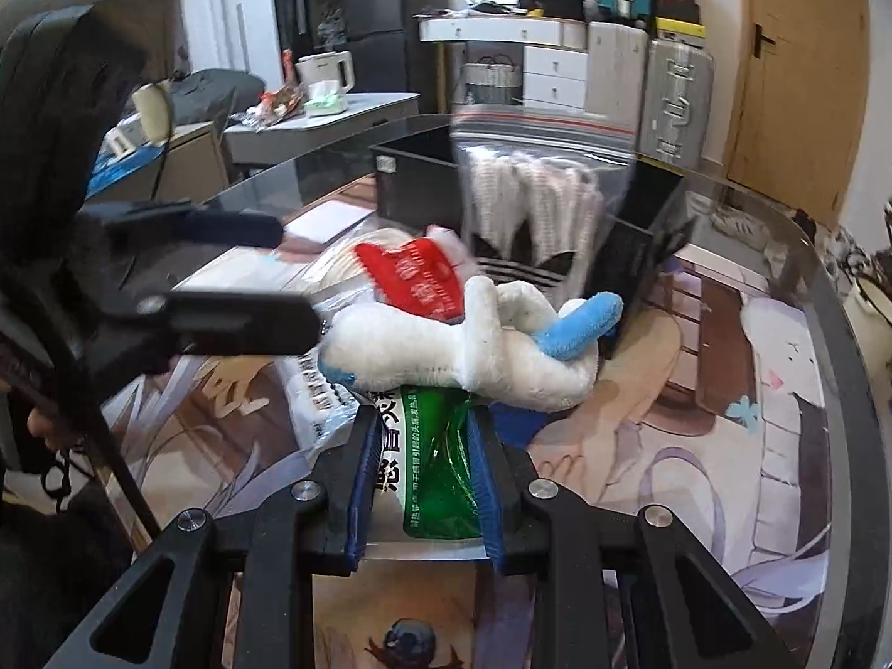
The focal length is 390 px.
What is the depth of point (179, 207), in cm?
16.2
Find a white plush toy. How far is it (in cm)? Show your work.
Location: (520, 353)
Endpoints: (464, 388), (476, 276)
Size in pixels = sqrt((476 - 464)**2 + (388 - 276)**2) = 113 px
Actual size ~ 3.5 cm
Depth = focal length * actual size / size in pixels = 390 * 3.5 / 113 = 12.1 cm
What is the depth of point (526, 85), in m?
1.766
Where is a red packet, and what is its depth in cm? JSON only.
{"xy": [415, 276], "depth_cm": 17.7}
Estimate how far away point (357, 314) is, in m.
0.123
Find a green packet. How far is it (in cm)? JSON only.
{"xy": [422, 465], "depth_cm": 10.4}
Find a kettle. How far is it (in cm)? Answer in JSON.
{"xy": [335, 66], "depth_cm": 119.1}
